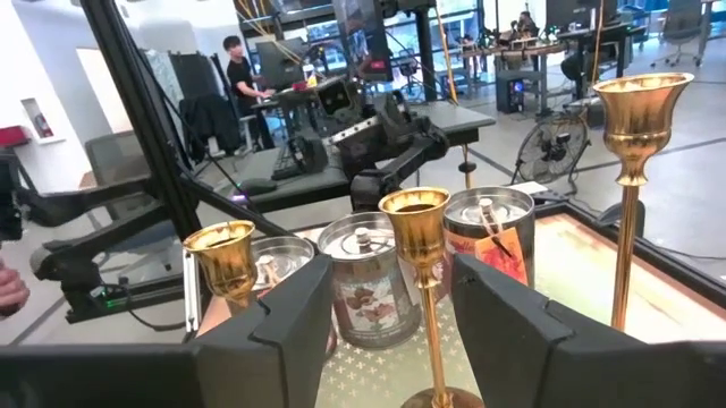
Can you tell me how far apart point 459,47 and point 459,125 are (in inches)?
178.96

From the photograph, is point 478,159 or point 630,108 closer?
point 630,108

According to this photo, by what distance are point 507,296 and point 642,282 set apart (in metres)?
0.602

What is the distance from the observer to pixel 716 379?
1.41 inches

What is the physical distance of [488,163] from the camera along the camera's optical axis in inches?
139.05

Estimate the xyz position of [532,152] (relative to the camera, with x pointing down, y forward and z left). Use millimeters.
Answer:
(-391, 2712, -1277)

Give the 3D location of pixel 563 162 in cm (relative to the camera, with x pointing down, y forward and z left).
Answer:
(-31.2, 268.3, -149.0)

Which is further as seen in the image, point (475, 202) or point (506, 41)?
point (506, 41)

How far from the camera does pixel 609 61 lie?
14.172ft

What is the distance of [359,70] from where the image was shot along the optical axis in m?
1.034

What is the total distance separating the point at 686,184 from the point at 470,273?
3.274m

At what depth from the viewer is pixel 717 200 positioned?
2.234 meters

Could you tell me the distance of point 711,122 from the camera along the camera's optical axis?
344.1cm

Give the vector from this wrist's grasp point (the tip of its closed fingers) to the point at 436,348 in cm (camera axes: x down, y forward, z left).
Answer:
(5.9, 8.9, -3.0)

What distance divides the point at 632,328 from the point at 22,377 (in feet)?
1.923

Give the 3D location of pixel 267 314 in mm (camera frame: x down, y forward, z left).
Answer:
(20, 68, 17)

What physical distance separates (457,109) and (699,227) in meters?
1.819

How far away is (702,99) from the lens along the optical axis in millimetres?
4170

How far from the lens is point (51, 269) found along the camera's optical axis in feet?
2.141

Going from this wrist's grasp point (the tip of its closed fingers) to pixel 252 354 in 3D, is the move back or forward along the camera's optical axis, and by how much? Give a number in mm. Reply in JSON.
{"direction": "back", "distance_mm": 61}

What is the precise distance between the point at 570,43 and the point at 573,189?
2.587m

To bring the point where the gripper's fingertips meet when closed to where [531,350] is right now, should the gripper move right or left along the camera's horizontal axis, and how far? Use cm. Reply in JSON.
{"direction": "right", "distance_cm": 2.0}

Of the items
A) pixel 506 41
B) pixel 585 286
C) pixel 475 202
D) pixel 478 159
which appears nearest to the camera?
pixel 475 202

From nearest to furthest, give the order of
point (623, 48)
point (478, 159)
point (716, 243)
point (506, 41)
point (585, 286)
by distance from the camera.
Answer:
point (585, 286), point (716, 243), point (478, 159), point (623, 48), point (506, 41)

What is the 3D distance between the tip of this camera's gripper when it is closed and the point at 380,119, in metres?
0.448

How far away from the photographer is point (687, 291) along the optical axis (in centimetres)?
49.8
